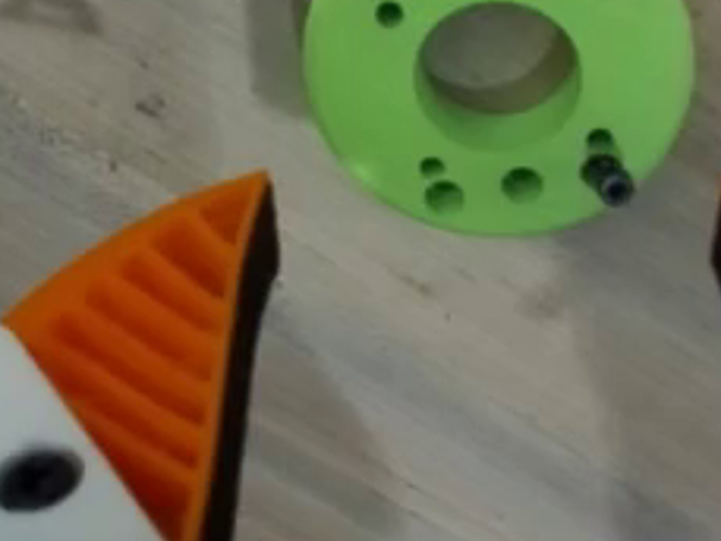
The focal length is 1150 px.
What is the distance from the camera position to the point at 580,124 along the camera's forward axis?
25.7cm

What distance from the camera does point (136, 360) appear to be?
0.465ft

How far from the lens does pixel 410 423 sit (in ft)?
1.125

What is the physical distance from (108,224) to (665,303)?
0.494ft

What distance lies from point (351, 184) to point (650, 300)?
0.087 meters

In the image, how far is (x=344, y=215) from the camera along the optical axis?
0.303 metres

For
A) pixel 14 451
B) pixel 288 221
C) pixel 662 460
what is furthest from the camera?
pixel 662 460

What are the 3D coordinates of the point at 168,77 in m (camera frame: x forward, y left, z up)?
(0.286, 0.047, 0.048)

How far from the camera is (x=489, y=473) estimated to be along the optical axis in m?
0.351

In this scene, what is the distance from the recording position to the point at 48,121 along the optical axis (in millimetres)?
297

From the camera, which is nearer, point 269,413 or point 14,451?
point 14,451

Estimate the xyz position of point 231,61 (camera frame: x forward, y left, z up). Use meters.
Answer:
(0.281, 0.031, 0.051)

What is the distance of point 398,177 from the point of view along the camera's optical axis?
271 mm

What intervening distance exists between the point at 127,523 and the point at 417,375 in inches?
8.63

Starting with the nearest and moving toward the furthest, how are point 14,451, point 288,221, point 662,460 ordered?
point 14,451 → point 288,221 → point 662,460

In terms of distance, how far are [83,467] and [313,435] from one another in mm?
230

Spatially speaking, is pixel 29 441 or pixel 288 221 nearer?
pixel 29 441

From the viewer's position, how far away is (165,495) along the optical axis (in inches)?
4.85

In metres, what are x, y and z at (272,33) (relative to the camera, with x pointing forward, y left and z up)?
(0.275, 0.021, 0.057)

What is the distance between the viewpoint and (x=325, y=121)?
0.870 feet

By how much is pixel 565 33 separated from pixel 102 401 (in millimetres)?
148

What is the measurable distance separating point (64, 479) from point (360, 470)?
23.9 cm
